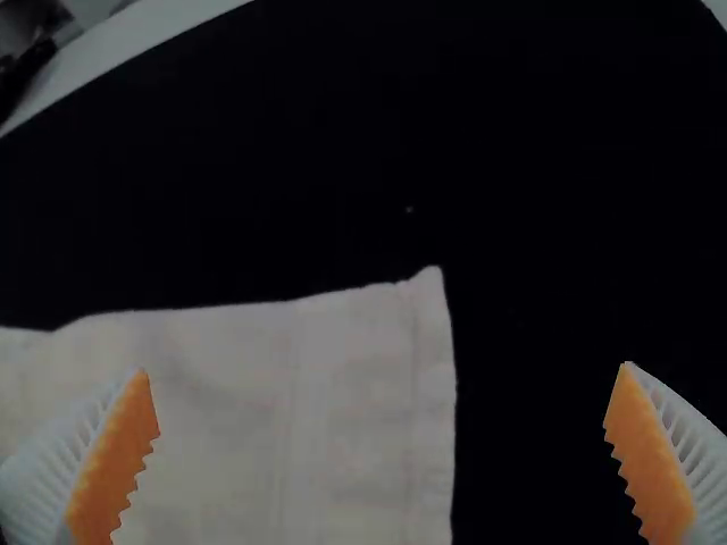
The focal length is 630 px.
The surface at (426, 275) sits 12.8 inches from the camera.
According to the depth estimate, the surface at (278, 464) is 11.8 inches from the camera.
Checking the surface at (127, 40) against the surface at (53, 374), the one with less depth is the surface at (53, 374).
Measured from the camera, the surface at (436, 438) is 10.9 inches away.
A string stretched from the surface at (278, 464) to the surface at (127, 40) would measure 26.6 inches.
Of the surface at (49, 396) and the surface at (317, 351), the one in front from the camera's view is the surface at (317, 351).
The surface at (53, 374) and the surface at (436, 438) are 11.3 inches apart.
